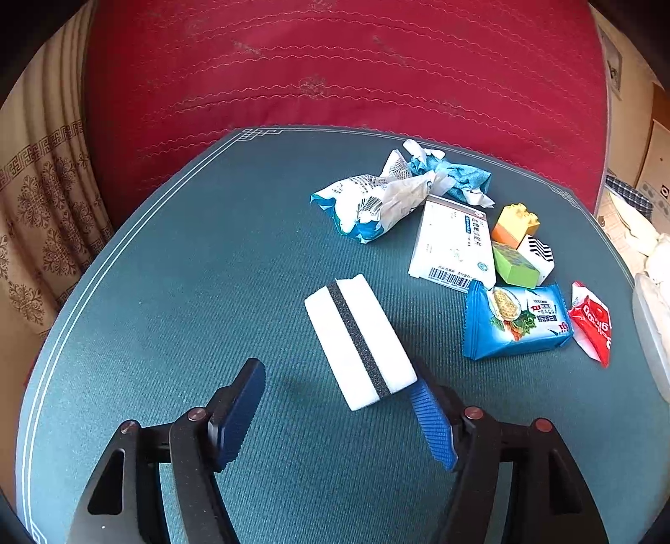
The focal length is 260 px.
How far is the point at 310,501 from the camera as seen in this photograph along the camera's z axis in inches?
3.58

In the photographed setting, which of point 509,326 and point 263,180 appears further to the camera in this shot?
point 263,180

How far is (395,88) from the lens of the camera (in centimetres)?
42.0

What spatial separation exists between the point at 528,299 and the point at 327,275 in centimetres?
14.8

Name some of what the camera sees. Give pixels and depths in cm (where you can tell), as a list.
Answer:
- white box [452, 243]: 18.0 cm
- blue snack packet [515, 322]: 13.5 cm
- teal table mat [168, 293]: 16.4 cm
- red packet [593, 322]
- red mattress [335, 75]: 40.7 cm

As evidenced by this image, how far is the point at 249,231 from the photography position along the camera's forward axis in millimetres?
210

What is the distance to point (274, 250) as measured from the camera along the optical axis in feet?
0.641

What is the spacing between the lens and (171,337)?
0.142 metres

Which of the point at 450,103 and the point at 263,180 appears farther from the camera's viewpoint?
the point at 450,103

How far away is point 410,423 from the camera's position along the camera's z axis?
0.387 ft

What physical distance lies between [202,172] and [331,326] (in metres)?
0.312

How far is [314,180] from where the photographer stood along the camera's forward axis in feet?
0.885

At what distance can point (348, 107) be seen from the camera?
0.457m

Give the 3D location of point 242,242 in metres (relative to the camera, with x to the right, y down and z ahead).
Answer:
(-0.078, -0.043, 0.201)

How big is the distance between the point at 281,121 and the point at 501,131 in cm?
52.5

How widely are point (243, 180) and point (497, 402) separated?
320 millimetres

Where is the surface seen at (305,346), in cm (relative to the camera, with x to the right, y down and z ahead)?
(-1.8, 3.0, 14.6)
